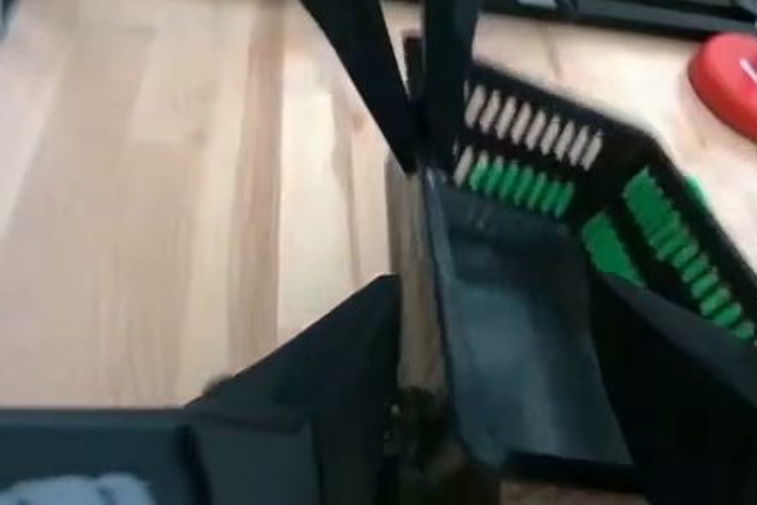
What's the straight-line gap from fingertip to the black basket at (593, 189)?
Answer: ~126 millimetres.
